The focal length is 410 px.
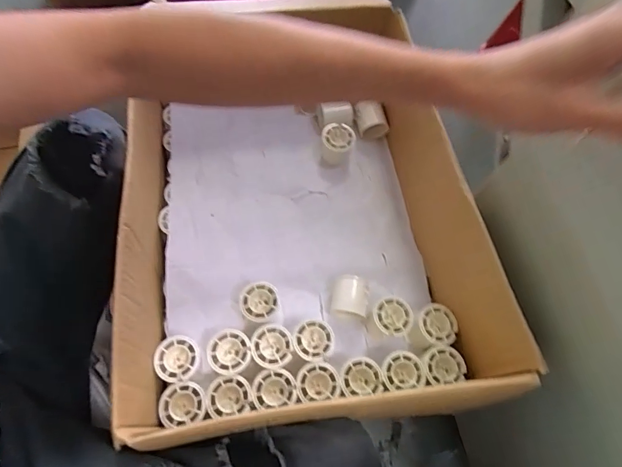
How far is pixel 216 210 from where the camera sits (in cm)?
65.4

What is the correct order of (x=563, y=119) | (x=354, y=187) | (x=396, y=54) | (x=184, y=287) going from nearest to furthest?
1. (x=563, y=119)
2. (x=396, y=54)
3. (x=184, y=287)
4. (x=354, y=187)

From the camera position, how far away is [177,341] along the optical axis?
20.85 inches

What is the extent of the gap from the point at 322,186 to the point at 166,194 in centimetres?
26.1

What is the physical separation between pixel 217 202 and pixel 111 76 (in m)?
0.39

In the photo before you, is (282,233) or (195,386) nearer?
(195,386)

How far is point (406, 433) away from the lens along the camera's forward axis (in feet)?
2.57

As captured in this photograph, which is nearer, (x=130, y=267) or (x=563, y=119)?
(x=563, y=119)

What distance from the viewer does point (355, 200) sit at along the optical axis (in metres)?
0.70

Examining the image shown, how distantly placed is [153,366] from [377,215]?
1.333 ft

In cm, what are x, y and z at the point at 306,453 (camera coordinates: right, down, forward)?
(-0.5, 22.5, 42.8)

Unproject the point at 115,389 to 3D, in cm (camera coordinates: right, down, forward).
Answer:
(-18.4, 14.7, 38.8)

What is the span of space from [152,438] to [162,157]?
492 mm

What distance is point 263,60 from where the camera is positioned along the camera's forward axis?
0.28 metres

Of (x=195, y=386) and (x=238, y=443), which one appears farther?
(x=195, y=386)

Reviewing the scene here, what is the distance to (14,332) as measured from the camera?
1.663 feet

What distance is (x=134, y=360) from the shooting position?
44.7 centimetres

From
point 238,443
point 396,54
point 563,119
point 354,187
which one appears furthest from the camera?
point 354,187

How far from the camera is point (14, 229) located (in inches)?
17.95

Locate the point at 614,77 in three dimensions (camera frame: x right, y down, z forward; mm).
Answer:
(175, -90, 233)

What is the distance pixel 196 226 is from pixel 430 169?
1.563 feet

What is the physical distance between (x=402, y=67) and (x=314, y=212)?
42.6 cm

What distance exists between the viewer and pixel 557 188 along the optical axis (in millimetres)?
510
